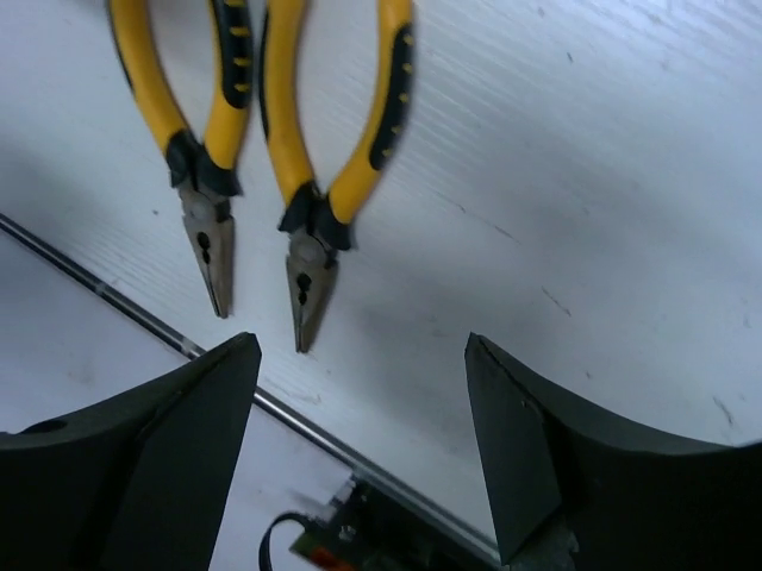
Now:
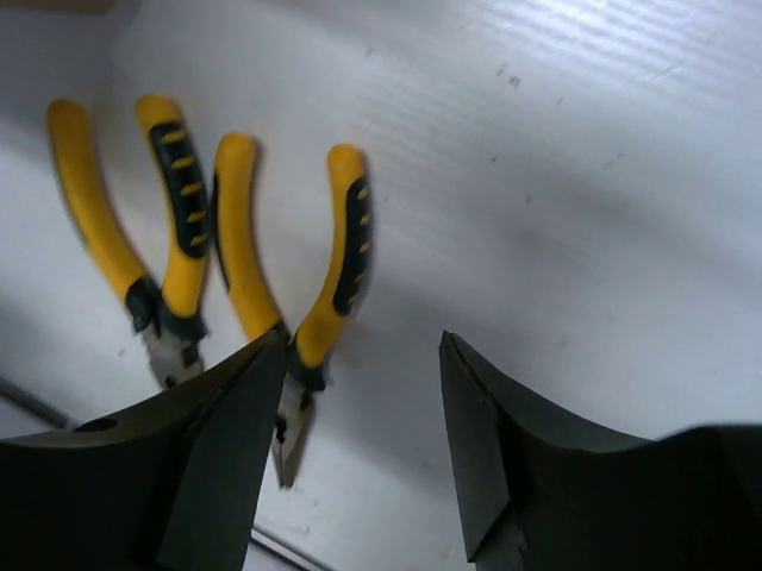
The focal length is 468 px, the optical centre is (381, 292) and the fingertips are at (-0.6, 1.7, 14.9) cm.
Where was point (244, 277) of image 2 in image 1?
[285, 125]
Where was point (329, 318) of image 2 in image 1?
[363, 172]
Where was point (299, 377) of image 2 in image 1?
[327, 234]
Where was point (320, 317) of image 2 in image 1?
[355, 171]
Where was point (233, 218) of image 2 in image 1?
[280, 59]
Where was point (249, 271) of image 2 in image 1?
[289, 121]
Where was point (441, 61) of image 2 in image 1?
out of view
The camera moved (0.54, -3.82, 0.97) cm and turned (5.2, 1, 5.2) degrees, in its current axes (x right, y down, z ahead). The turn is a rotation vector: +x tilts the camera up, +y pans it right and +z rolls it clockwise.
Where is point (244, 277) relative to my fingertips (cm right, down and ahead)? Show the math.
Match in image 1: (285, 125)
Lens distortion: small
With the camera's turn undone = (285, 125) rotated by (-5.2, -1, -5.2) degrees = (267, 180)
Disparity in y = 180 − 277 = -97 px
Pixels from centre = 180 − 292 = -112 px
Depth = (focal length × move down − pixels from centre × move ahead) ÷ disparity = (468 × (-3.82) − (-112) × 0.97) ÷ (-97) = (-1787.76 − (-108.64)) ÷ (-97) = -1679.12 ÷ (-97) = 17.3 cm
Right of the camera = (x − centre x) × depth ÷ focal length = (244 − 381) × 17.3 ÷ 468 = -5.1 cm
Down from the camera = (y − centre y) × depth ÷ focal length = (277 − 292) × 17.3 ÷ 468 = -0.6 cm
Offset = (right, down, depth) − fingertips = (-5.1, -0.6, 17.3) − (-0.6, 1.7, 14.9) = (-4.5, -2.3, 2.4) cm
Between the fingers? no
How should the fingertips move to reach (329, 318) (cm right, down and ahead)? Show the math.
Match in image 1: (363, 172)
Lens distortion: small
With the camera's turn undone = (363, 172) rotated by (-5.2, -1, -5.2) degrees = (347, 219)
Disparity in y = 219 − 318 = -99 px
Pixels from centre = 219 − 292 = -73 px
Depth = (focal length × move down − pixels from centre × move ahead) ÷ disparity = (468 × (-3.82) − (-73) × 0.97) ÷ (-99) = (-1787.76 − (-70.81)) ÷ (-99) = -1716.95 ÷ (-99) = 17.3 cm
Right of the camera = (x − centre x) × depth ÷ focal length = (329 − 381) × 17.3 ÷ 468 = -1.9 cm
Down from the camera = (y − centre y) × depth ÷ focal length = (318 − 292) × 17.3 ÷ 468 = 1.0 cm
Offset = (right, down, depth) − fingertips = (-1.9, 1.0, 17.3) − (-0.6, 1.7, 14.9) = (-1.3, -0.7, 2.4) cm
Between the fingers? no
